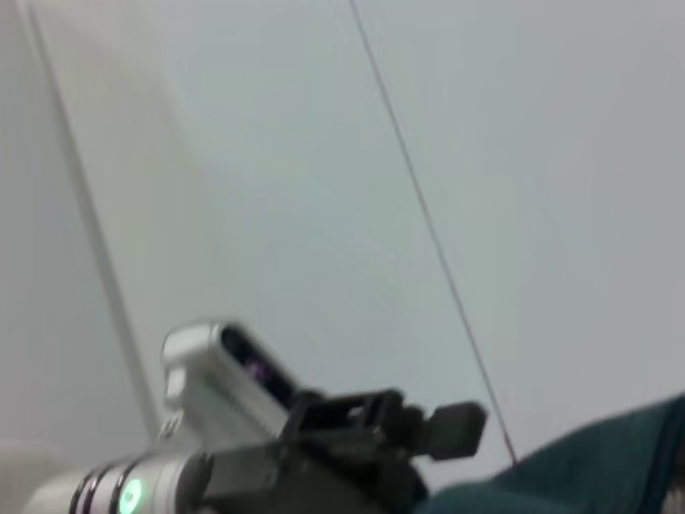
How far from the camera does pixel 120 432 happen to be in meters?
1.375

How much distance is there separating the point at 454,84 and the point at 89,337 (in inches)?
32.01

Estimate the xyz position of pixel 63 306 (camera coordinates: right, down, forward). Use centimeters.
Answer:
(-38.9, 6.9, 137.8)

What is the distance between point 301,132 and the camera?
3.006 ft

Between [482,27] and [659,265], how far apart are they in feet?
0.688

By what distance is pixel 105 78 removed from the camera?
1.259 m

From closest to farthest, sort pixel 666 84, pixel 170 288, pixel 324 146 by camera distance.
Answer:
pixel 666 84 → pixel 324 146 → pixel 170 288

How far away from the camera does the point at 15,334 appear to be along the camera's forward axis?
134.7 centimetres

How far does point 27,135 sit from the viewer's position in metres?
1.406

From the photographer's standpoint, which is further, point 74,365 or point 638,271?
point 74,365

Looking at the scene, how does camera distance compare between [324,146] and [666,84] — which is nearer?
[666,84]

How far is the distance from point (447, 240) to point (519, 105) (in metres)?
0.135

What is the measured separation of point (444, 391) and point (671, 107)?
0.325 m

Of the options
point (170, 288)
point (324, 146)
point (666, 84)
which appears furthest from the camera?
point (170, 288)

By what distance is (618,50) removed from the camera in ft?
2.034

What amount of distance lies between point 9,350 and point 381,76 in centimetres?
76.8

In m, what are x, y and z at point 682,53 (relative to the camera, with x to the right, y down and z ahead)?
(0.197, -0.118, 0.586)

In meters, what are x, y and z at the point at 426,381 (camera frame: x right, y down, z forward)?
(0.071, 0.106, 0.845)

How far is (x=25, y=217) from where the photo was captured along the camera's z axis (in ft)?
4.534

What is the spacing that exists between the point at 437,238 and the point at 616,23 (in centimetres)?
23.7

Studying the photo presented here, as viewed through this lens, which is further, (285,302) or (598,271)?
(285,302)

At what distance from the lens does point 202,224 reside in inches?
44.10

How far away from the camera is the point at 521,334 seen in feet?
2.432
